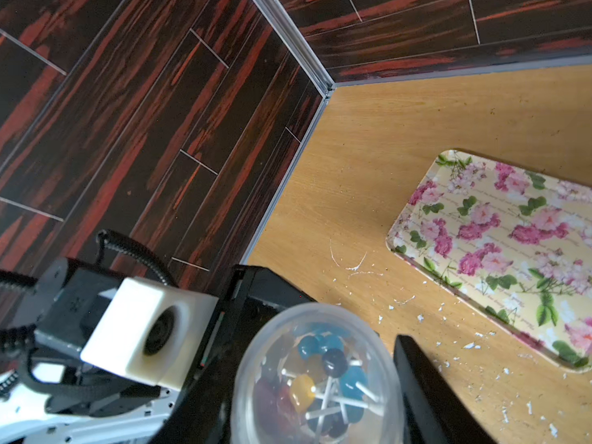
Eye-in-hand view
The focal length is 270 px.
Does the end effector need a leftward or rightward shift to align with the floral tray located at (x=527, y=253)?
right

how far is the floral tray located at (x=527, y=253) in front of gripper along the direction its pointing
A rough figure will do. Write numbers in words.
ten inches

